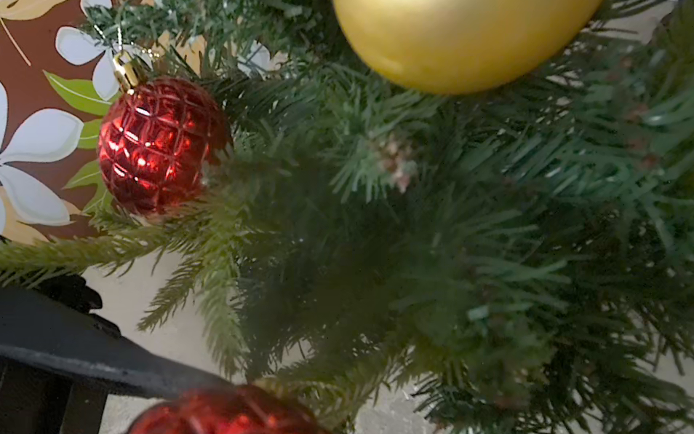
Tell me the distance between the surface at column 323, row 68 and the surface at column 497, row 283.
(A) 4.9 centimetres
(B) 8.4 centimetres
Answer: (B) 8.4 centimetres
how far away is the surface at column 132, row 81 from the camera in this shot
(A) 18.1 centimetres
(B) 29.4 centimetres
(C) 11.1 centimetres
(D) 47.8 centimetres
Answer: (A) 18.1 centimetres
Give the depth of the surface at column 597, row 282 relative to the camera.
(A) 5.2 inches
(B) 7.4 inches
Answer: (B) 7.4 inches
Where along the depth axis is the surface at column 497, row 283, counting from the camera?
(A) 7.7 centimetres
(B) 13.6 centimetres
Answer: (B) 13.6 centimetres
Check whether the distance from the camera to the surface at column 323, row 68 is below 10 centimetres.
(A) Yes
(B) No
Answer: (B) No
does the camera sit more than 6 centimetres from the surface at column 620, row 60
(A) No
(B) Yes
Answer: (B) Yes
